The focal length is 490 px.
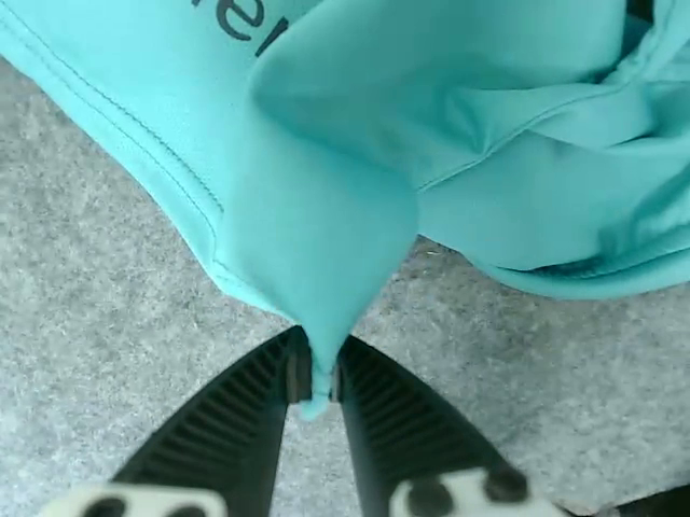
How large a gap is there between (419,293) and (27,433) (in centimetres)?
19.0

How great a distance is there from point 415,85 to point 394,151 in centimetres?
2.0

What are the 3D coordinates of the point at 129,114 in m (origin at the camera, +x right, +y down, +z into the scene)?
(-0.067, -0.046, 0.153)

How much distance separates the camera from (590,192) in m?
0.162

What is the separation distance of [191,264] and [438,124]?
0.106 metres

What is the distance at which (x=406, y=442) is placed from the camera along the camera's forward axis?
0.300ft

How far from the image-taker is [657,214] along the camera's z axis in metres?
0.173

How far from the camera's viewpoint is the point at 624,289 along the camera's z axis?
6.90 inches

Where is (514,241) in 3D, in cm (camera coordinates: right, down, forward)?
(5.9, -0.6, 16.8)

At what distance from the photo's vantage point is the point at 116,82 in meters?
0.148

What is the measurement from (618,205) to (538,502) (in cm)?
13.2

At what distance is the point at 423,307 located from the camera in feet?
0.660

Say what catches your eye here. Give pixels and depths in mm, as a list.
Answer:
- teal shirt [431,140]: 150 mm

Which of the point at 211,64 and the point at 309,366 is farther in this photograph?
the point at 211,64

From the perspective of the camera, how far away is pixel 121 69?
146 mm

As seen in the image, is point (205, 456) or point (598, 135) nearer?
point (205, 456)

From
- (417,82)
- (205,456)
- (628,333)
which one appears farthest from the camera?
(628,333)

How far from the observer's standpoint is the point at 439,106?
148 millimetres
